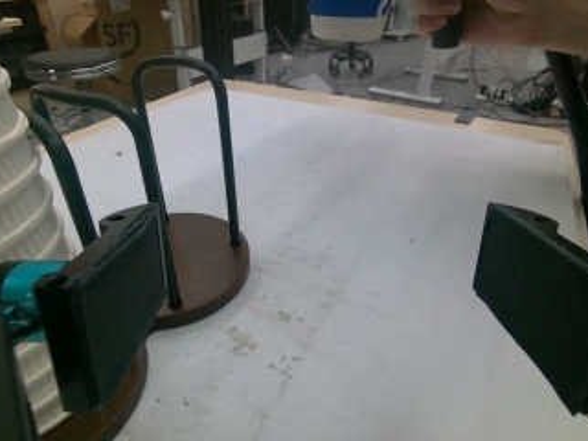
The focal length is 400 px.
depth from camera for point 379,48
~406.9 cm
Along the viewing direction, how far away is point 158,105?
~57.1 cm
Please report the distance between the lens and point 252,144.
~45.4 cm
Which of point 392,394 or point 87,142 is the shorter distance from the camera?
Point 392,394
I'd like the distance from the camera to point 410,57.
~371.7 cm
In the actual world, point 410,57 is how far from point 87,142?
~379.5 cm
